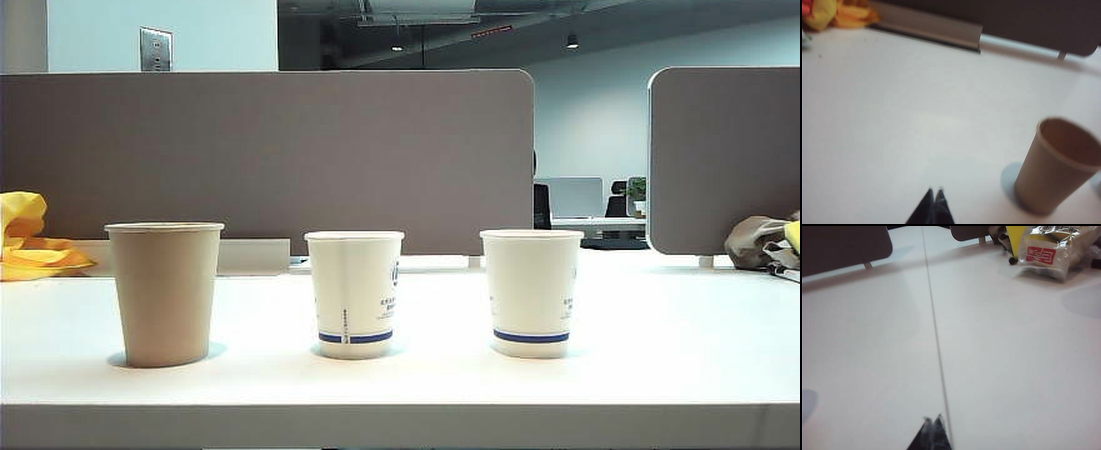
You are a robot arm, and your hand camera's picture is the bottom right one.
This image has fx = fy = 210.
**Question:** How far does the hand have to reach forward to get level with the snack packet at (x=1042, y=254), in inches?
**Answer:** 15.0 inches.

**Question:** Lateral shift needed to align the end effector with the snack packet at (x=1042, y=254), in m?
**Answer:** 0.172 metres right.

